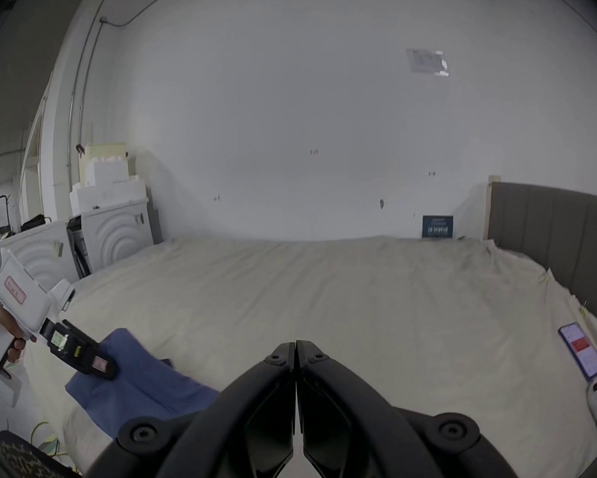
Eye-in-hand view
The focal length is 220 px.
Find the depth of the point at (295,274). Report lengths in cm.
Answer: 69.7 cm
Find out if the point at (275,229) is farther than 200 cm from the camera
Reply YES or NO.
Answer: NO
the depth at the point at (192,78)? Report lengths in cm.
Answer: 114.0 cm
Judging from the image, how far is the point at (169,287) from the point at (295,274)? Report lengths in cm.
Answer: 43.6 cm
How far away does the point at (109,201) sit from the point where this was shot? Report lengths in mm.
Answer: 1062 mm
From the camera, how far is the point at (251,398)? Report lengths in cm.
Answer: 5.7 cm
